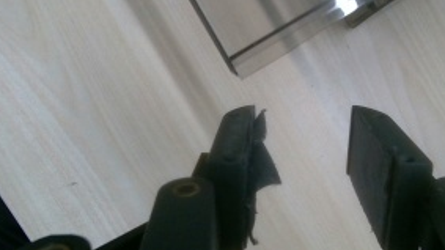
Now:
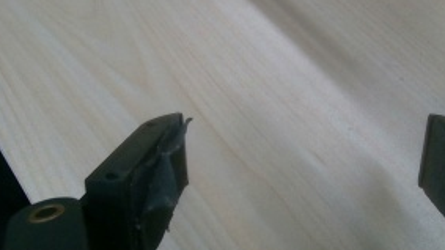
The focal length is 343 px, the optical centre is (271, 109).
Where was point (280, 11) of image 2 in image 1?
[180, 66]
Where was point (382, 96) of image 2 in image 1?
hidden
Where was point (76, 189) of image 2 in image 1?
[19, 169]
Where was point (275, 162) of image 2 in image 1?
[157, 174]
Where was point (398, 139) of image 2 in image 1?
hidden
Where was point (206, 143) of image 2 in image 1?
[113, 154]
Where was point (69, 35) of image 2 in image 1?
[11, 48]
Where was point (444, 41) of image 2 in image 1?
[284, 114]
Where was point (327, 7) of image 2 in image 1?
[214, 70]
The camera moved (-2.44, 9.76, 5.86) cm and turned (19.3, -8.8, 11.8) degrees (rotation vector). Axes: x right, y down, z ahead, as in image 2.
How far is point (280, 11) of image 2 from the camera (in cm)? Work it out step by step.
In image 1: (180, 66)
Lens distortion: small
With the camera's turn undone = (180, 66) rotated by (-19.3, 8.8, -11.8) degrees = (238, 196)
Disparity in y = 196 − 11 = 185 px
Pixels from centre = 196 − 109 = 87 px
Depth = (focal length × move down − pixels from centre × move ahead) / disparity = (343 × 9.76 − 87 × 5.86) / 185 = (3347.68 − 509.82) / 185 = 2837.86 / 185 = 15.3 cm
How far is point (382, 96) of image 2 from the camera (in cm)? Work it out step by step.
In image 1: hidden, so can't triangulate
Depth ≈ 13.8 cm
